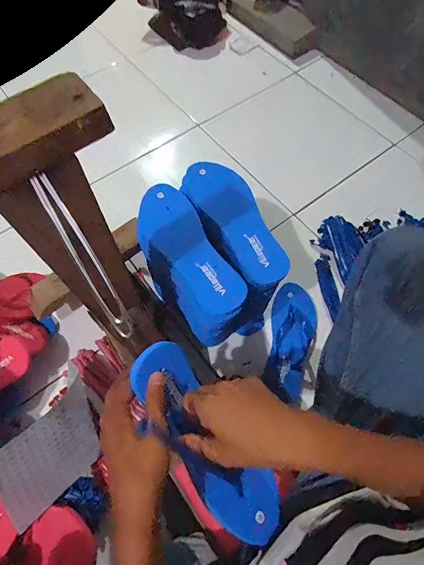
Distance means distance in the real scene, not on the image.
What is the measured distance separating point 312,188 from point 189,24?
0.670 meters

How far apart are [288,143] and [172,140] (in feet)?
1.398

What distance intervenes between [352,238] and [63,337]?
65.6cm

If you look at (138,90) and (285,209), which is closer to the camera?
(285,209)

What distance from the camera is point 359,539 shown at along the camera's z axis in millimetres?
290

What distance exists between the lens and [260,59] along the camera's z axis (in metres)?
1.072

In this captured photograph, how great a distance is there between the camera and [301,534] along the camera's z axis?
0.369 m

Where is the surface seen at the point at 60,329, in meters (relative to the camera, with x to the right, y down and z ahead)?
(-0.320, 0.098, 0.720)

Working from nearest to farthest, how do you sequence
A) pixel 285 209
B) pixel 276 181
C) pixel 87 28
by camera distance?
pixel 285 209 < pixel 87 28 < pixel 276 181

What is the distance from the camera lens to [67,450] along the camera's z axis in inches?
21.82

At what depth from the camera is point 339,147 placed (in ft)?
3.718

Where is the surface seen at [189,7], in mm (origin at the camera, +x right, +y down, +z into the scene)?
(-68, -845, 1006)

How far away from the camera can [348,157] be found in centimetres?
113.3

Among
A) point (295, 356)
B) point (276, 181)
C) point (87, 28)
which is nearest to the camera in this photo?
point (295, 356)

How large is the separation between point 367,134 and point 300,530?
1.039 m

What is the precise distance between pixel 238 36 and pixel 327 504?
1250 mm

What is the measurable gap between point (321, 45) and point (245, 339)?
3.111ft

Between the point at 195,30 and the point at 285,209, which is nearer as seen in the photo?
the point at 285,209

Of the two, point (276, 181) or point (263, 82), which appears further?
point (276, 181)

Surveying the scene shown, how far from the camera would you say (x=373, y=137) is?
3.391 feet

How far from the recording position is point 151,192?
1.810ft

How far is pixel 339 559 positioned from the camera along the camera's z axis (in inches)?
11.27

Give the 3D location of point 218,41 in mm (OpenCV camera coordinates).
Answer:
(20, -778, 1067)
